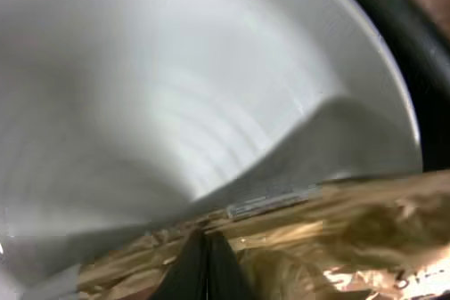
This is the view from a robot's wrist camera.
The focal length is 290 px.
Judged from the camera's view, is the sentence 'the gold-brown wrapper at pixel (351, 239) is not on the gripper's right' false or true?
false
For a person standing where the camera is and facing the same way, which hand, left or right, is nearer to the plate at pixel (147, 96)?
left
To set a cup down right next to the gold-brown wrapper at pixel (351, 239), which side of the image should it go on, right or left?
right
